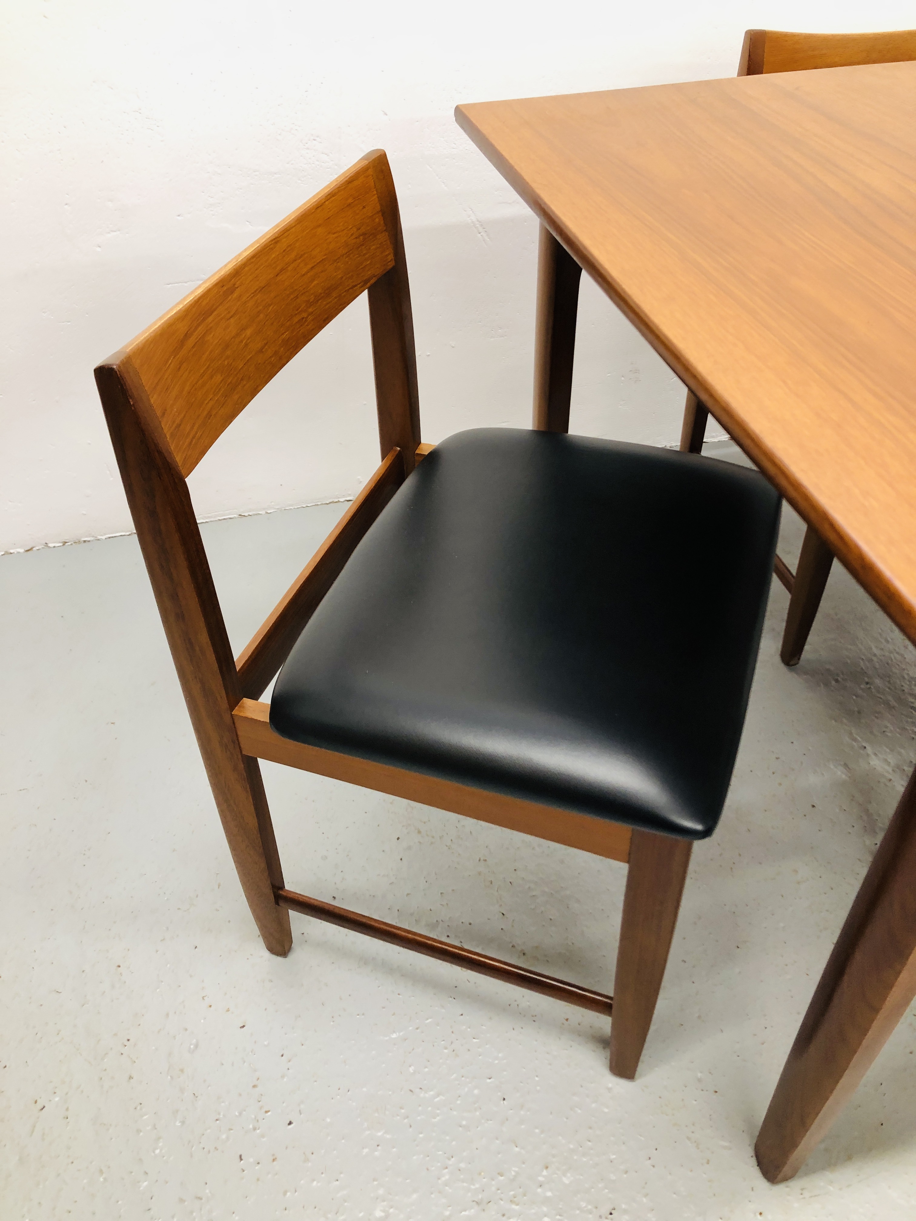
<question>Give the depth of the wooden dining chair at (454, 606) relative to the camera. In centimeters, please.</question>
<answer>about 89.5 cm</answer>
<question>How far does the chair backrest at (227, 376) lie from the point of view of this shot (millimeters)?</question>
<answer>about 798 mm</answer>
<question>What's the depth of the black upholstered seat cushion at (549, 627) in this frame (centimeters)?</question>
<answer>about 86.8 cm</answer>
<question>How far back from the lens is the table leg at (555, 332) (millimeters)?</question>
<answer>about 1165 mm</answer>
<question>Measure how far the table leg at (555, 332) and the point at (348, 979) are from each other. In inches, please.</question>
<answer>about 30.0 in</answer>
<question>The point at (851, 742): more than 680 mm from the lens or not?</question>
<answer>yes</answer>
